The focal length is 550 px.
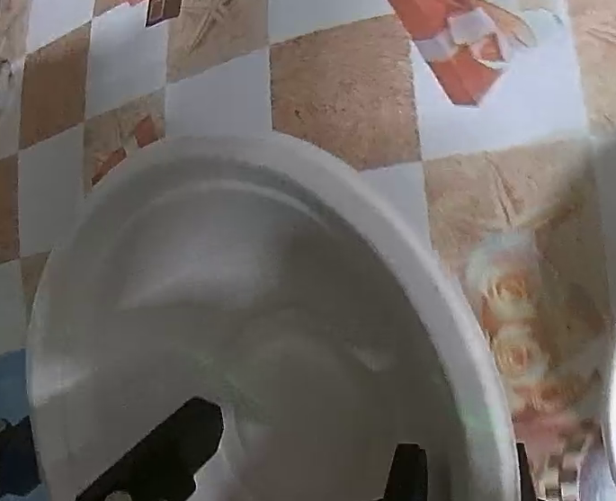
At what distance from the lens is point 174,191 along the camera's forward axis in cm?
12.6

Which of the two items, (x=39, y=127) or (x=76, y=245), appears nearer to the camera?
(x=76, y=245)

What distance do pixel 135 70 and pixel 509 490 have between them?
25.5 cm

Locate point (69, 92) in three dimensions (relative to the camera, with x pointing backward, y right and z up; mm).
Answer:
(-287, -139, 90)

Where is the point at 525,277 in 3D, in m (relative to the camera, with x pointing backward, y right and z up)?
(-0.174, 0.072, -0.008)

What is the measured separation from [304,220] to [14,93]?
289 mm

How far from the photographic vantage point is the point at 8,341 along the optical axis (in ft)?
1.00

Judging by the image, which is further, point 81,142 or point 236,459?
point 81,142

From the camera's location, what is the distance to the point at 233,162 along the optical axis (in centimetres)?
11.1

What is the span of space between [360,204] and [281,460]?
0.08 meters

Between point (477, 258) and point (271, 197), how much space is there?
91 mm

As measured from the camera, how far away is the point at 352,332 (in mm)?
138

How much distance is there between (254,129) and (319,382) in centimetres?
12.1

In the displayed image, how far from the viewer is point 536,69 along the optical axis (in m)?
0.17

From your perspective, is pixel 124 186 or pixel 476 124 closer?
pixel 124 186

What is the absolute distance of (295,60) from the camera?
219 millimetres

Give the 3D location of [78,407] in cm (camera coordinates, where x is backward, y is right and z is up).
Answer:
(-14.5, -6.8, -4.1)

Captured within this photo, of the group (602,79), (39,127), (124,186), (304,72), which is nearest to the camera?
(124,186)

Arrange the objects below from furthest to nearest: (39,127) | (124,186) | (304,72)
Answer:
(39,127) > (304,72) > (124,186)

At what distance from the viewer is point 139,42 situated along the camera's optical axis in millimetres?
263

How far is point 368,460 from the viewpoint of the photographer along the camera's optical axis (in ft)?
0.44

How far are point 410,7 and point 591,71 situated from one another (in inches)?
2.87

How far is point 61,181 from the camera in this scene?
28.4cm
